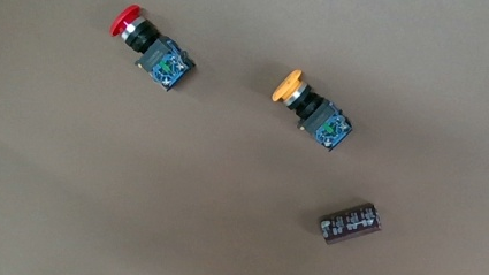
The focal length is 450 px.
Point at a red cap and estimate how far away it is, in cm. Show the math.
Position in the image: (131, 13)
Endpoints: (111, 31), (139, 6)
Size in the image = √((139 − 111)² + (31 − 6)²) = 38 px
Actual size ≈ 3.6 cm
Distance from the camera = focal length × actual size ÷ size in the image = 450 × 3.6 ÷ 38 = 42.6 cm
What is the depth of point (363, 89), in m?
0.444
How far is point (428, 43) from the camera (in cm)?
42.1
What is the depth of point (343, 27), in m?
0.423
